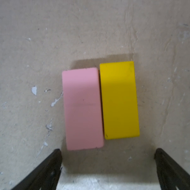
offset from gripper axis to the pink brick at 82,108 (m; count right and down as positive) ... (-0.019, -0.039)
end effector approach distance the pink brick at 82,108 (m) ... 0.011
